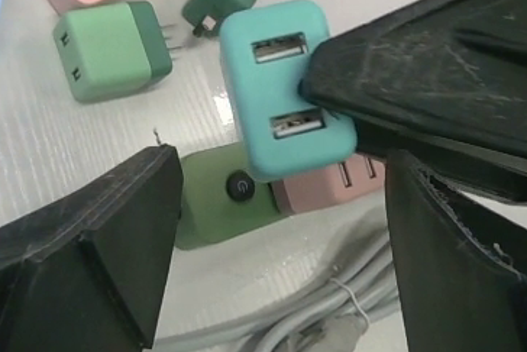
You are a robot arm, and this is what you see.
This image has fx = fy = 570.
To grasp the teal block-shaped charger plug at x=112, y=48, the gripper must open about 0.050 metres.
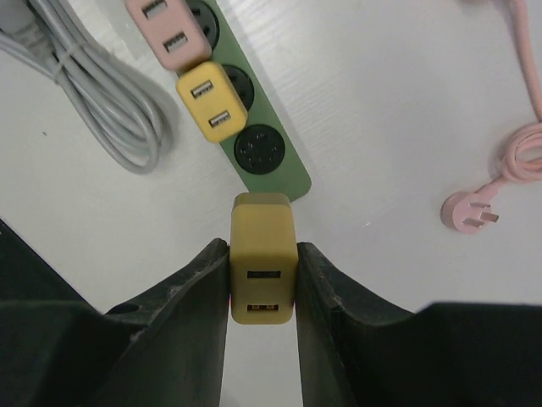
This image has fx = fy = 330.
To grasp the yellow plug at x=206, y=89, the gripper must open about 0.027 metres.
